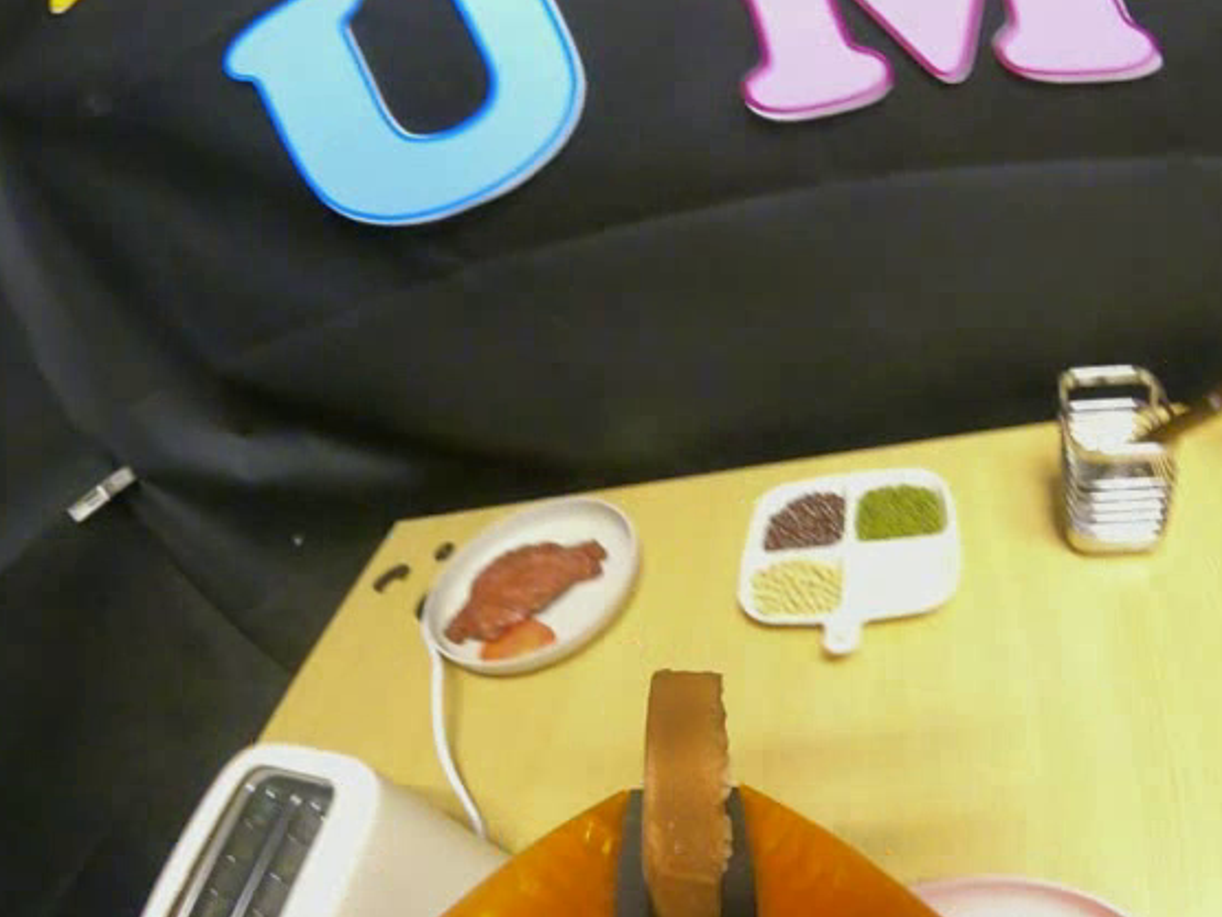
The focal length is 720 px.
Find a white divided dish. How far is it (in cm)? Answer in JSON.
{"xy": [895, 570], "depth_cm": 48.1}
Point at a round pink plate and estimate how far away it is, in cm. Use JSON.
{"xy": [1012, 911], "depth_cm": 26.3}
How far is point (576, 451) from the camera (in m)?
0.71
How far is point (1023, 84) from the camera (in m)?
0.42
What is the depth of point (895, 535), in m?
0.51
